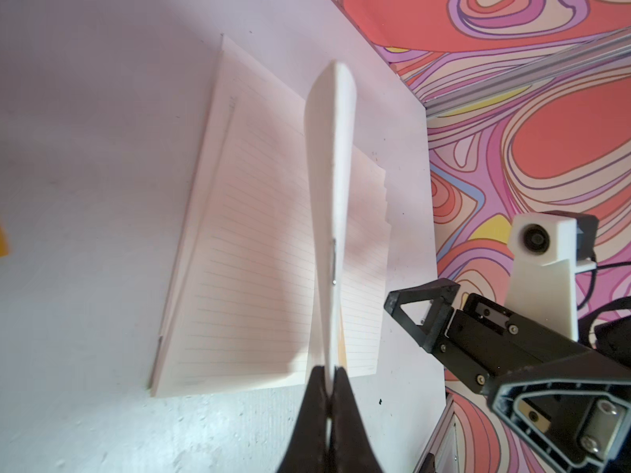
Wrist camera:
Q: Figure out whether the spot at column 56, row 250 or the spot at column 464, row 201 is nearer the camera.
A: spot at column 56, row 250
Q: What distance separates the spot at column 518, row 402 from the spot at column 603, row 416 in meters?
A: 0.050
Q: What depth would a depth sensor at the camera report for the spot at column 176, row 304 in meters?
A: 0.183
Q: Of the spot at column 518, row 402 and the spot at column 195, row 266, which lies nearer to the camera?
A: spot at column 518, row 402
